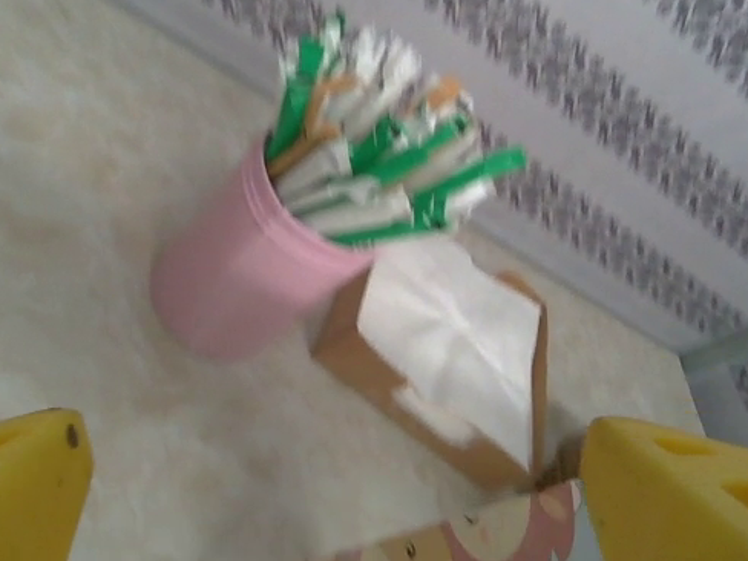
> If you had to point to where the pink tumbler is, would you point right or left of centre?
Left
> To hold on to the pink tumbler with a single half-width crop, which side should I cut away, left or right?
Right
